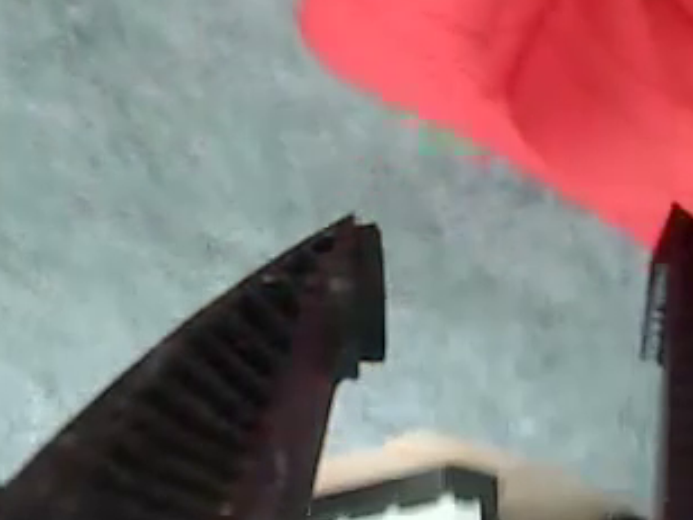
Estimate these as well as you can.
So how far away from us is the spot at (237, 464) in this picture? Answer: 9.5 centimetres
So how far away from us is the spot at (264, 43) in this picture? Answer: 14.0 centimetres
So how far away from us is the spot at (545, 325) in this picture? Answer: 19.1 centimetres
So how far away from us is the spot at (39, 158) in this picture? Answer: 16.3 centimetres
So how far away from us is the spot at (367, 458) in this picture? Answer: 24.4 centimetres
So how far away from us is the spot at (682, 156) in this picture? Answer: 15.0 centimetres
